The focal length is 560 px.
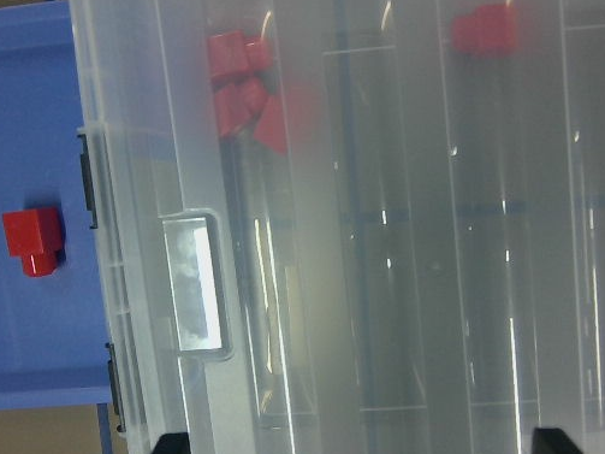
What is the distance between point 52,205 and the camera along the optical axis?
0.49m

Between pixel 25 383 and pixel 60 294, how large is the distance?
8.5cm

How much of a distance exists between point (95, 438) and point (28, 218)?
0.679 feet

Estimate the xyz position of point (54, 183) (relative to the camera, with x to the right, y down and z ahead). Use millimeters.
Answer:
(-213, -37, 485)

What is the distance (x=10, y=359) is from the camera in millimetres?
504

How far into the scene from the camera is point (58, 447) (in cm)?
50.9

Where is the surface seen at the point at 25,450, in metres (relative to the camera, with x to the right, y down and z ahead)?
(-0.254, 0.206, 0.512)

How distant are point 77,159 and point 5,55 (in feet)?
0.34

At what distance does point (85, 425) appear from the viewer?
0.50 metres

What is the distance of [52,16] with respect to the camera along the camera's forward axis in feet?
1.51

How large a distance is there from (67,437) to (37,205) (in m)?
0.21

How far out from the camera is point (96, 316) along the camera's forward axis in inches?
19.38

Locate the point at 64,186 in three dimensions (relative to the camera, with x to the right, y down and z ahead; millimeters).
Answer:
(-204, -35, 485)

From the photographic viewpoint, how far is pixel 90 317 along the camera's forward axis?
49.3cm

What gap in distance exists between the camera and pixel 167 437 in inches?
5.58

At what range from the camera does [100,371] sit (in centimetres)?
49.1
